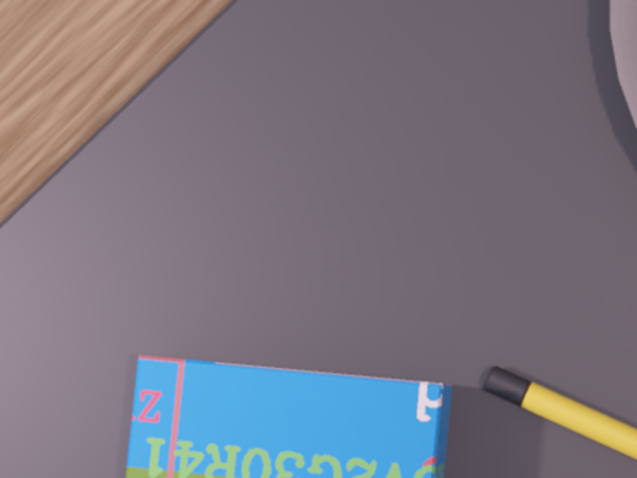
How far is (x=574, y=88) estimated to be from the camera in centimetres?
48.3

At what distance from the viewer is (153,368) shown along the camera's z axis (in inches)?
18.42

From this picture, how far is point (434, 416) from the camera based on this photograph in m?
0.453

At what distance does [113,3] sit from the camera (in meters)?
1.233

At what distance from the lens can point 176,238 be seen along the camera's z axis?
1.638 ft

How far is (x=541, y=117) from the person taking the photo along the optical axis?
0.484m

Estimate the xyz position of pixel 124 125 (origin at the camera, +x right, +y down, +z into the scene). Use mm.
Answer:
(-58, -34, 505)

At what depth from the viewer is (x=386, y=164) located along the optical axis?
1.610 feet

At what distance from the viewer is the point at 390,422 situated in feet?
1.492

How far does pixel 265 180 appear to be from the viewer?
496mm
